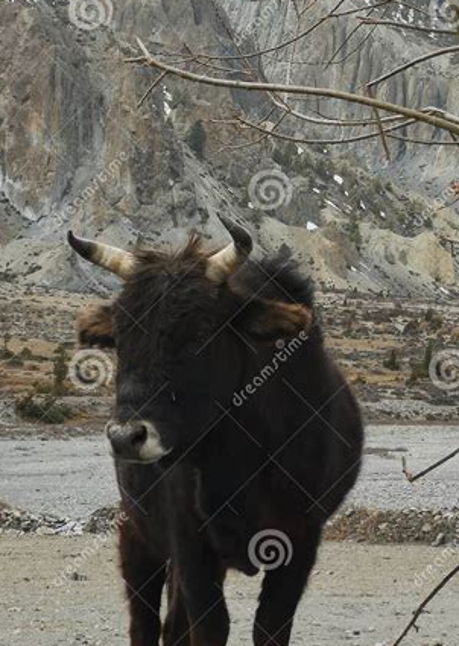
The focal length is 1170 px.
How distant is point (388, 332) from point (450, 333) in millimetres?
3900

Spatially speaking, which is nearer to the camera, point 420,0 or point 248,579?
point 420,0

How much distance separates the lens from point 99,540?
49.8ft

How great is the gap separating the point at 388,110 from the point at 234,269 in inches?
61.5

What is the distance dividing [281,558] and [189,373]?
3.93ft

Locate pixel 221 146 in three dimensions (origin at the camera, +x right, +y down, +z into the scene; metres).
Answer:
(-0.04, -0.93, 6.13)

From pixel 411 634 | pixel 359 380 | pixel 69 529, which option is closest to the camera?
pixel 411 634

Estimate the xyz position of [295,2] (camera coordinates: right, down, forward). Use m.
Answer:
(0.34, -1.63, 5.91)

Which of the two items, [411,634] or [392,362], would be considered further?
[392,362]

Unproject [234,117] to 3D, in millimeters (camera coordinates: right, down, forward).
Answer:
(25, -943, 5347)

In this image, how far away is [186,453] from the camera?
5.71m

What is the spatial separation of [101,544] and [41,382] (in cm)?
2058

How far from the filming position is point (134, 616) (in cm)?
704

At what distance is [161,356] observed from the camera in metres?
5.47

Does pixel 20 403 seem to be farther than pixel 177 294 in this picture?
Yes

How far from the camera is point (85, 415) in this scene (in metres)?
29.8

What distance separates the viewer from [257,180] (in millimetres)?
10429

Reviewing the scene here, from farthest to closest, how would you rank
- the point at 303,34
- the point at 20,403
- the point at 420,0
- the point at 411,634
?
1. the point at 20,403
2. the point at 411,634
3. the point at 420,0
4. the point at 303,34

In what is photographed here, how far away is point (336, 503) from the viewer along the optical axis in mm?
6530

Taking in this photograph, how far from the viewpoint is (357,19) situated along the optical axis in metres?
5.41

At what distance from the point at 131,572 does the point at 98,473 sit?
14.6 m

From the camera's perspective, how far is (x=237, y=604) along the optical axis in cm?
1122

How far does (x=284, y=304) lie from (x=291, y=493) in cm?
97
